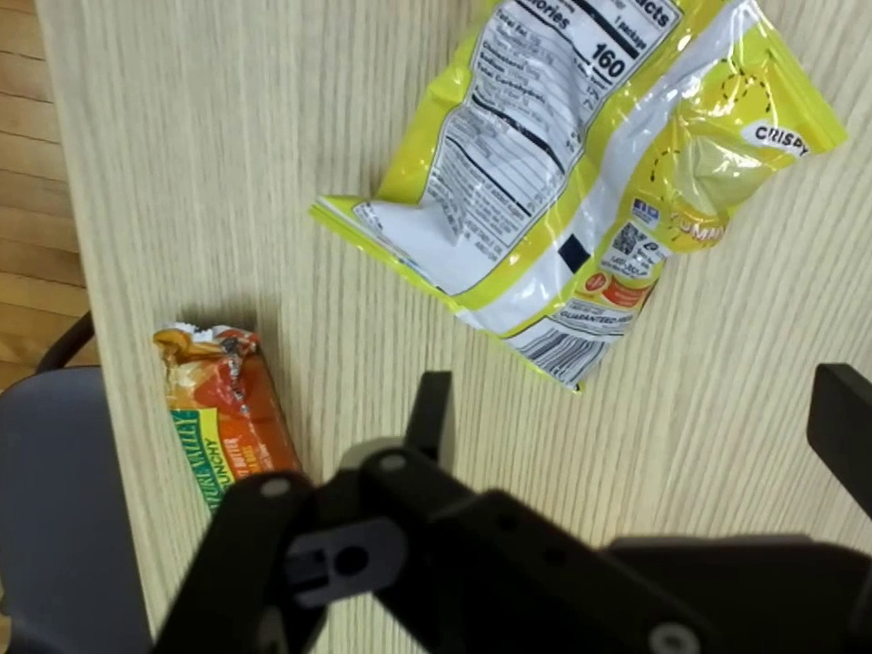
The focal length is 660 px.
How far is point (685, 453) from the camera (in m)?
0.311
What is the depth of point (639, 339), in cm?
28.6
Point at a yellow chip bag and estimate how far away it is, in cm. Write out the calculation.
Pixel: (617, 112)
Opposite edges: (468, 38), (670, 255)
Size in the image = sqrt((670 - 468)**2 + (255 - 38)**2) = 296 px
Real size ~ 9.6 cm
Distance = focal length * real size / size in the image = 660 * 9.6 / 296 = 21.4 cm
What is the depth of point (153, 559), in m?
0.354
